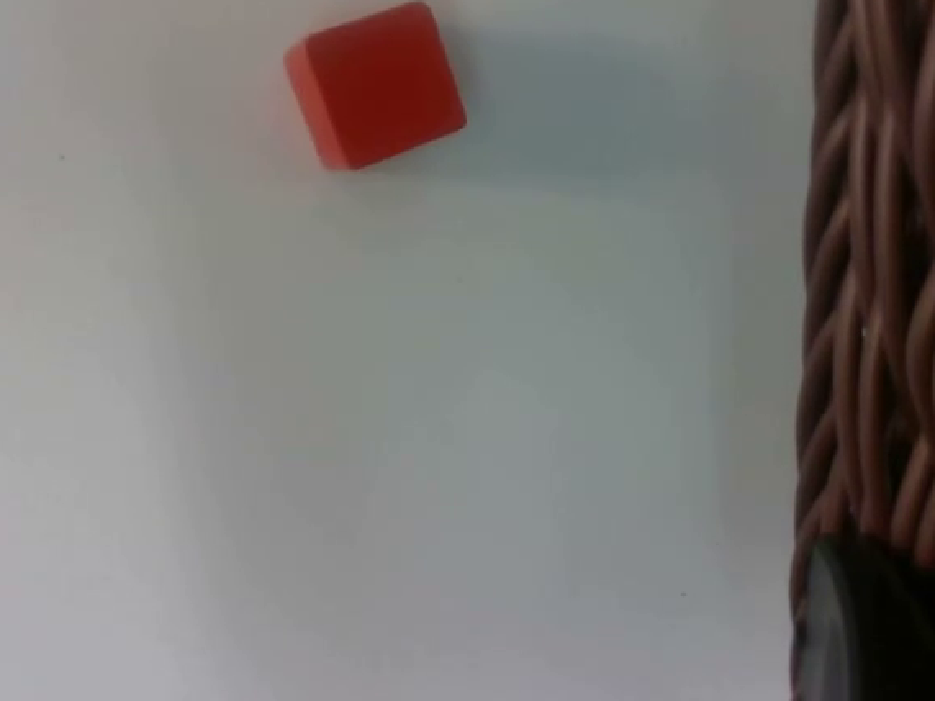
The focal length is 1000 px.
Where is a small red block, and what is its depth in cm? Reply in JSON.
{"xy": [377, 85], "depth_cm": 21.8}
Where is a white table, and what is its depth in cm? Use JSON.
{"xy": [405, 443], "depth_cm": 26.2}
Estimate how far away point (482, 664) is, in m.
0.280
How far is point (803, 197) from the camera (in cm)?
30.0
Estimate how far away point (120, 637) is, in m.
0.242
